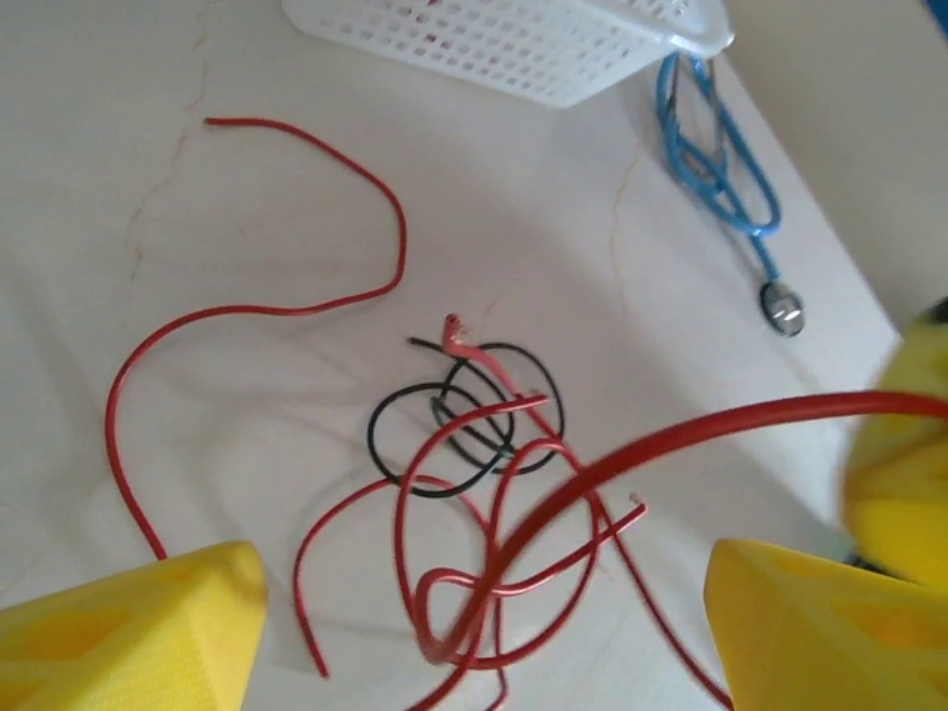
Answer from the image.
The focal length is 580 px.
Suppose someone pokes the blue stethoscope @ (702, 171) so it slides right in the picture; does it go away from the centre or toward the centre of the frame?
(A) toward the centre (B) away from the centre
B
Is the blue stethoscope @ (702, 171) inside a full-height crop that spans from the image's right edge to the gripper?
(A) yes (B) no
A
